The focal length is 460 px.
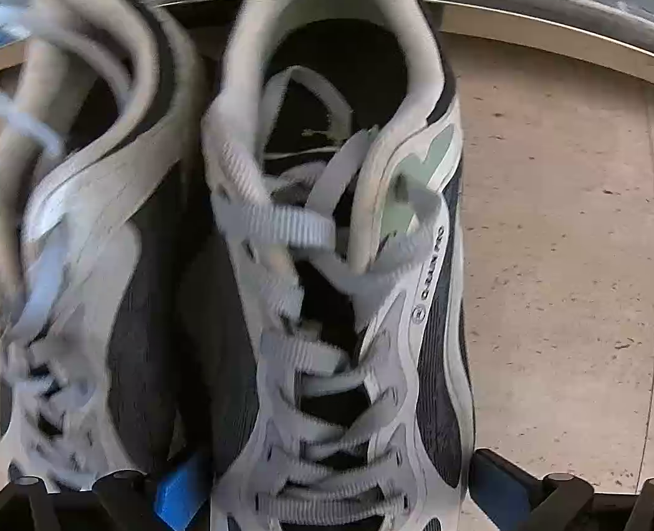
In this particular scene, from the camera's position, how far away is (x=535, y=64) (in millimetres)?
178

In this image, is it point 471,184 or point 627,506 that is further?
point 471,184

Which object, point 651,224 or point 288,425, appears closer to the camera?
point 288,425

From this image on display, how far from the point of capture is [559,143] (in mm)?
168

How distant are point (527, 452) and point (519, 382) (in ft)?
0.089

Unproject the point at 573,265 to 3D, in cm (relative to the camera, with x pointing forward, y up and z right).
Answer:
(15.6, 0.3, 9.2)

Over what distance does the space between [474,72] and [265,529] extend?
18.9 cm

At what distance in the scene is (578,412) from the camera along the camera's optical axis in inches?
5.74

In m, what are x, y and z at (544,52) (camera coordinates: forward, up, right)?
(0.181, 0.103, 0.098)

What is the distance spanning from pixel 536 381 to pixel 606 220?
0.071 m

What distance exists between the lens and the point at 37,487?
72 mm

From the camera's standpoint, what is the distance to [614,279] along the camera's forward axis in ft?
0.503

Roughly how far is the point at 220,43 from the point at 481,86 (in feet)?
0.386

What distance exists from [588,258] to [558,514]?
117 mm

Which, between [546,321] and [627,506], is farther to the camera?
[546,321]

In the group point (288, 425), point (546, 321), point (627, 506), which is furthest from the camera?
point (546, 321)

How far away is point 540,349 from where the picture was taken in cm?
15.1

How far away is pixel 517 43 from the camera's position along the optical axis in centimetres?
17.9

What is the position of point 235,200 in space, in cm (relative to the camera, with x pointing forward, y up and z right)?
(10.1, 1.5, -2.0)

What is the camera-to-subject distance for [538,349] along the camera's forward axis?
15.1cm

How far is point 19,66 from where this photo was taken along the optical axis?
215 mm

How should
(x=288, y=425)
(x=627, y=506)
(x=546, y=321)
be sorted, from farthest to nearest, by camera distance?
(x=546, y=321) > (x=288, y=425) > (x=627, y=506)

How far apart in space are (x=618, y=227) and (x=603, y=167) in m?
0.026
